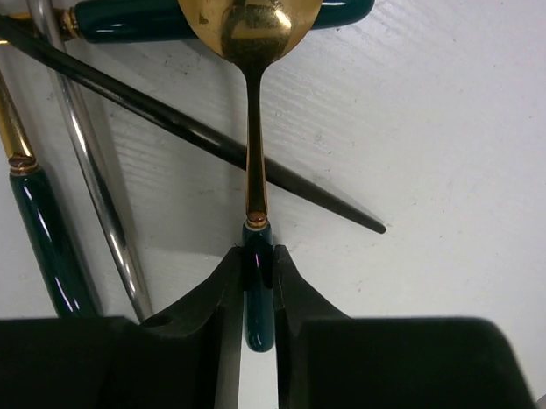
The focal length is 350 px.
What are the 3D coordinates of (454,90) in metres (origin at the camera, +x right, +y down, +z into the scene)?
(0.068, -0.043, 0.129)

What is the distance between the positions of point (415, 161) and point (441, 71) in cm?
3.5

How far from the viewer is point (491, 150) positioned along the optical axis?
146 mm

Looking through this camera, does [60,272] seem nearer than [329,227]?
Yes

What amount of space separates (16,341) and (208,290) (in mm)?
64

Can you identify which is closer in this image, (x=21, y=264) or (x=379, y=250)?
(x=21, y=264)

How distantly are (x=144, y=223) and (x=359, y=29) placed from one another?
10.4 cm

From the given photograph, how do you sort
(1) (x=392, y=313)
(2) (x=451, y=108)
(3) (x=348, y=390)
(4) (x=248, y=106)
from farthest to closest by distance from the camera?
(1) (x=392, y=313), (2) (x=451, y=108), (4) (x=248, y=106), (3) (x=348, y=390)

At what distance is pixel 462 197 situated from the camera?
0.156 metres

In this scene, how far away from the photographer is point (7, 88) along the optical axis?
0.329 feet

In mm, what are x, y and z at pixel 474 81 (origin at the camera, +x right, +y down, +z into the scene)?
(75, -46, 129)

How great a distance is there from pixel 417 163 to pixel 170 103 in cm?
9.9

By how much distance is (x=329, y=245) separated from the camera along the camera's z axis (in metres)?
0.157

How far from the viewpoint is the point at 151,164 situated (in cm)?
12.3

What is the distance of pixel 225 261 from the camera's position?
12.1 cm

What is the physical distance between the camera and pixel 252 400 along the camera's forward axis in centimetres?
21.1

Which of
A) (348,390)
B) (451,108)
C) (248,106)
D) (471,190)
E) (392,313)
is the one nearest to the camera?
(348,390)

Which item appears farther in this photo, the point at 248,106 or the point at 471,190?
the point at 471,190

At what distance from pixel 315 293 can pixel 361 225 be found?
0.067 meters

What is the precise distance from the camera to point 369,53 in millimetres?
117

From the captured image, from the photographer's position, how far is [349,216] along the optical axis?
14.7cm

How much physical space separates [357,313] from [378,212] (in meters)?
0.063

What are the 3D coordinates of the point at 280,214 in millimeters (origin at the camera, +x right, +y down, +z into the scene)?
(3, 4, 144)
